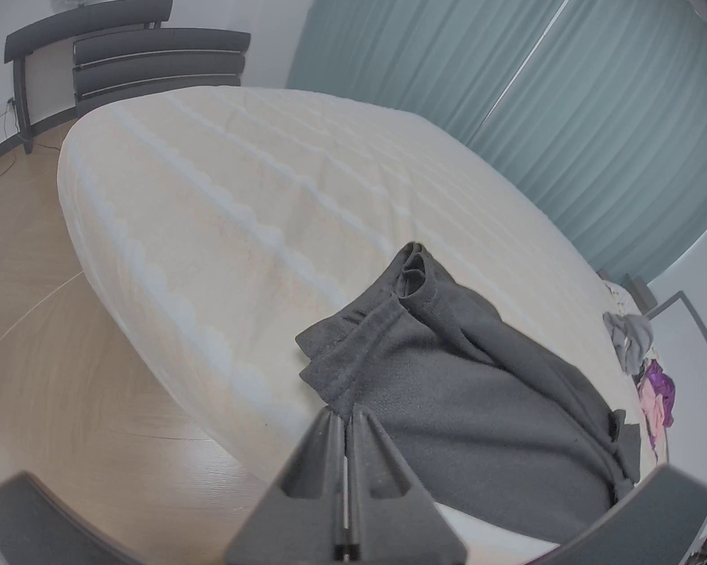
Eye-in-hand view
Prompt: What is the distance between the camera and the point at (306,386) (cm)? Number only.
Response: 11.1

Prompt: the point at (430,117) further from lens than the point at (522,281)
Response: yes

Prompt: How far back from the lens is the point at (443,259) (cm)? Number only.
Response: 23.1

